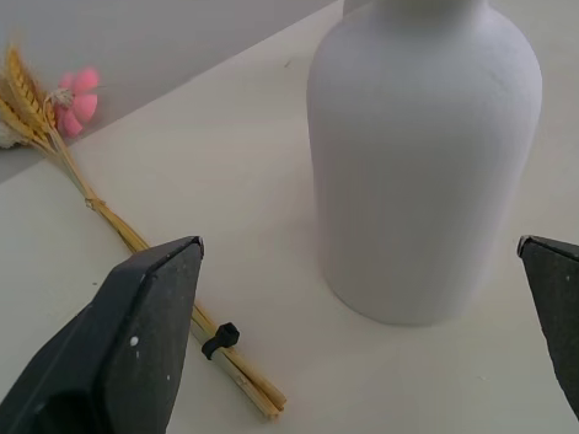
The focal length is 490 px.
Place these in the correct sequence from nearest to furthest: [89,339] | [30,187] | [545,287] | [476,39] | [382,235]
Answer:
1. [89,339]
2. [545,287]
3. [476,39]
4. [382,235]
5. [30,187]

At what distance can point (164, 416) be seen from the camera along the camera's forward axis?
0.263 ft

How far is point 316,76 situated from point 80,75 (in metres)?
0.218

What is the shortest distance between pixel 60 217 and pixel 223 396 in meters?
0.145

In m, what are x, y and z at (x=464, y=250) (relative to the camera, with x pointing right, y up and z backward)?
(0.062, -0.012, -0.168)

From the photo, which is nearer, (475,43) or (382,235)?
(475,43)

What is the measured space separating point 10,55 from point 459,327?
32.2cm

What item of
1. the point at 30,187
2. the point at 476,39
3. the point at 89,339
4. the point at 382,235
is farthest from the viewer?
the point at 30,187

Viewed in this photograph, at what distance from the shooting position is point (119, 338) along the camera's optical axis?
0.065 m

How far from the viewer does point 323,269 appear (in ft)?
0.718

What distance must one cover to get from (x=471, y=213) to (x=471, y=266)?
3.0 centimetres

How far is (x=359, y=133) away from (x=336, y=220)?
42 millimetres

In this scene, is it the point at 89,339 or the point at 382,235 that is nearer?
the point at 89,339

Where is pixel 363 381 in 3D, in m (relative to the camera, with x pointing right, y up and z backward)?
(0.029, -0.065, -0.187)

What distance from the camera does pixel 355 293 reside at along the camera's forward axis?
198 mm

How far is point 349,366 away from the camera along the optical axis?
19.2 cm

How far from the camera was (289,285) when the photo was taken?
0.221m

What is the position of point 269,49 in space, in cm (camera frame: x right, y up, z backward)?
(-1.5, 13.1, -38.0)

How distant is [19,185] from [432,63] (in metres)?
0.258

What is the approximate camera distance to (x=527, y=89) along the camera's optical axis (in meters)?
0.136

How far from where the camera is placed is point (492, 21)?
0.132 m

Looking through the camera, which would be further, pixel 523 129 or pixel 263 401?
pixel 263 401

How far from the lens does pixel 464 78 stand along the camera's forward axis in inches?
5.13
